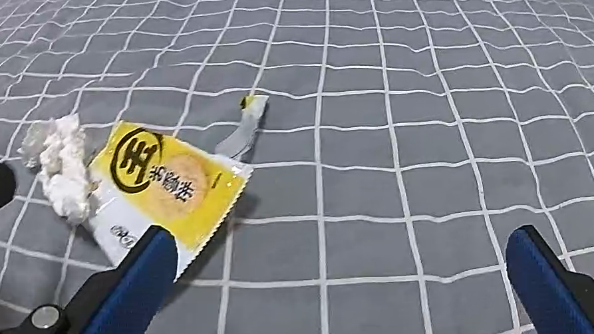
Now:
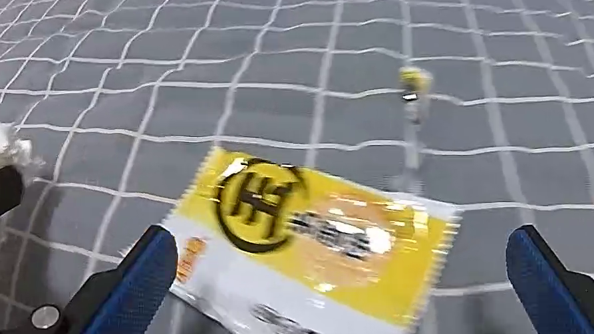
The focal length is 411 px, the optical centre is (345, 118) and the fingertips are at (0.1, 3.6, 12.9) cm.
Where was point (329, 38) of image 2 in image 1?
[208, 55]
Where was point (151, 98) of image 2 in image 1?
[77, 99]
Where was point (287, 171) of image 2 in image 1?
[154, 137]
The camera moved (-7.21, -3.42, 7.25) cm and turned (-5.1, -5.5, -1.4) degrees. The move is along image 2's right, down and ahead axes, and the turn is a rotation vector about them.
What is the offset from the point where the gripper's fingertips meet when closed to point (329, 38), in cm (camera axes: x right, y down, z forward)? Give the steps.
Same point in image 1: (208, 55)
Lens distortion: too large to triangulate
Depth by eye ≈ 26.8 cm
Right of the camera = (x - centre x) * depth / focal length = (329 - 345) * 26.8 / 411 = -1.0 cm
Down from the camera = (y - centre y) * depth / focal length = (38 - 118) * 26.8 / 411 = -5.2 cm
Offset = (right, down, depth) - fingertips = (-1.0, -5.2, 26.8) - (0.1, 3.6, 12.9) = (-1.1, -8.8, 13.9) cm
Between the fingers? no
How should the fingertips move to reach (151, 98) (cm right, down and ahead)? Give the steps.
Same point in image 1: (77, 99)
Lens distortion: too large to triangulate
Depth by eye ≈ 22.8 cm
Right of the camera ≈ -11.7 cm
Down from the camera ≈ -1.2 cm
Offset = (right, down, depth) - fingertips = (-11.7, -1.2, 22.8) - (0.1, 3.6, 12.9) = (-11.8, -4.8, 9.9) cm
Between the fingers? no
